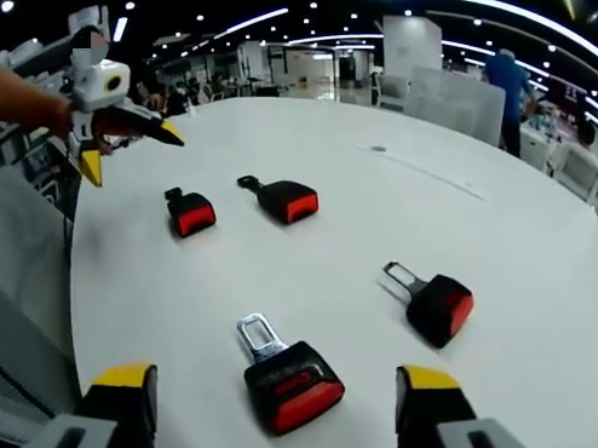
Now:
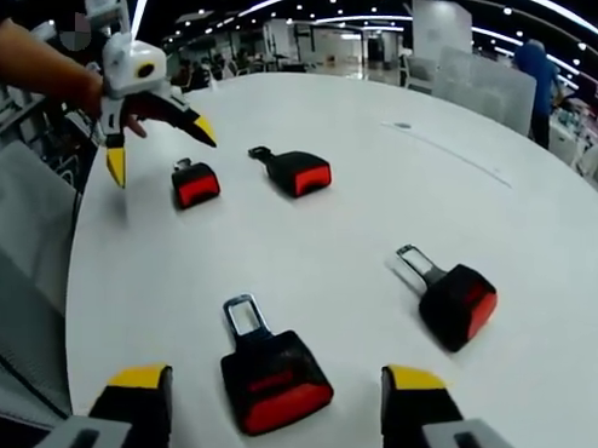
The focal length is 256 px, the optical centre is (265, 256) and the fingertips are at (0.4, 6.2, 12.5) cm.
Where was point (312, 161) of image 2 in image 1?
[301, 190]
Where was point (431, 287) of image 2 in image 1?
[415, 296]
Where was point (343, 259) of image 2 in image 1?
[335, 278]
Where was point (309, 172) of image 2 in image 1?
[299, 201]
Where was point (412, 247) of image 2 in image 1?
[395, 263]
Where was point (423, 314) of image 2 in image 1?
[410, 320]
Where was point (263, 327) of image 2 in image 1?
[275, 341]
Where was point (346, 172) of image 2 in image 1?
[330, 198]
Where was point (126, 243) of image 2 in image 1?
[128, 272]
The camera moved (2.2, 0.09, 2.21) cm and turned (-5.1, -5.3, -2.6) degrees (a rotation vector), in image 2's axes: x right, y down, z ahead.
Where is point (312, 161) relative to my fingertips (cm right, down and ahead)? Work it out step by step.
Same point in image 1: (301, 190)
Lens distortion: too large to triangulate
Estimated depth ≈ 25.6 cm
Right of the camera ≈ 5.0 cm
Down from the camera ≈ -10.1 cm
From the fingertips = (right, down, depth) − fingertips = (5.0, -10.1, 25.6) − (0.4, 6.2, 12.5) = (4.6, -16.3, 13.1) cm
Between the fingers? no
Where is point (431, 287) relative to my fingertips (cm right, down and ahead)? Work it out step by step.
Same point in image 1: (415, 296)
Lens distortion: too large to triangulate
Estimated depth ≈ 14.3 cm
Right of the camera ≈ 11.0 cm
Down from the camera ≈ 2.0 cm
From the fingertips = (right, down, depth) − fingertips = (11.0, 2.0, 14.3) − (0.4, 6.2, 12.5) = (10.6, -4.2, 1.8) cm
Between the fingers? no
